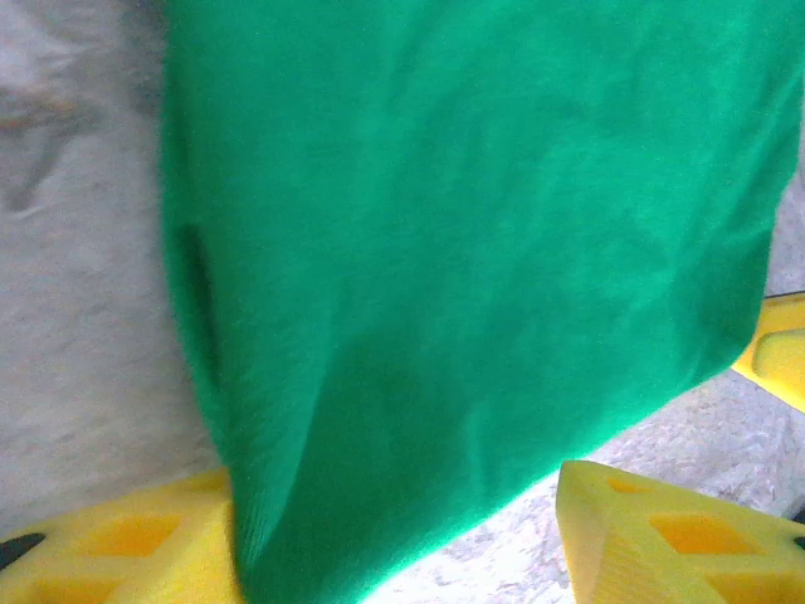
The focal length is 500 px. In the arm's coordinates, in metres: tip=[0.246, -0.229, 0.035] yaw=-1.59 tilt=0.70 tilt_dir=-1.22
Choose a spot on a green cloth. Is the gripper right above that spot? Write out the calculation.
Green cloth: at (468, 227)
Spot straight below the gripper: (392, 471)
Offset right in the image ≈ 0.023 m
Offset up in the image ≈ 0.047 m
Image right, in the arm's axes = (cos(yaw), sin(yaw)) = (cos(-1.59), sin(-1.59)) = (-0.019, -1.000)
Image up, in the arm's axes = (-sin(yaw), cos(yaw)) = (1.000, -0.019)
Move = offset right × image right + offset up × image up = 0.023 × (-0.019, -1.000) + 0.047 × (1.000, -0.019) = (0.047, -0.024) m
New position = tip + move = (0.246, -0.229) + (0.047, -0.024) = (0.293, -0.253) m
Distance to move = √(0.047² + (-0.024)²) = 0.053 m
Lined up (within 0.02 m)? 0.053 ≥ 0.02, so no
